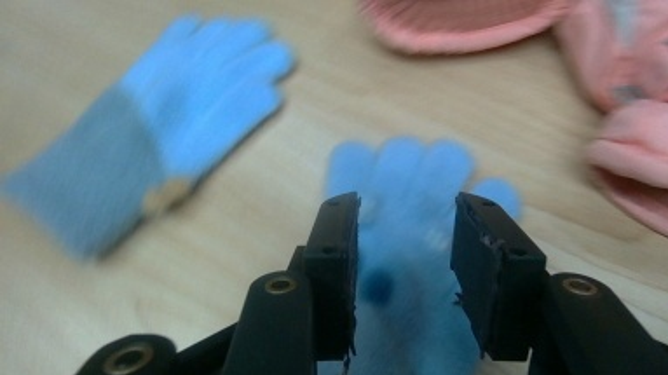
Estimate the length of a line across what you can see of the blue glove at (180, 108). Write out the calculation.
Physical span ≈ 13.4 cm
Edges: (48, 230), (268, 28)
Apparent span = √((268 − 48)² + (230 − 28)²) = 299 px
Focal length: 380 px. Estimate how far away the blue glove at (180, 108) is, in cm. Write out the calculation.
Depth = focal length × physical span ÷ apparent span = 380 × 13.4 ÷ 299 = 17.0 cm
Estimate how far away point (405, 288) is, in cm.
11.2
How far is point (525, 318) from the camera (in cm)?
7.2
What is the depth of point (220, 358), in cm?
6.3
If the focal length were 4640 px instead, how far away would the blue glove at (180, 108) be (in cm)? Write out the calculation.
Depth = focal length × physical span ÷ apparent span = 4640 × 13.4 ÷ 299 = 207.9 cm
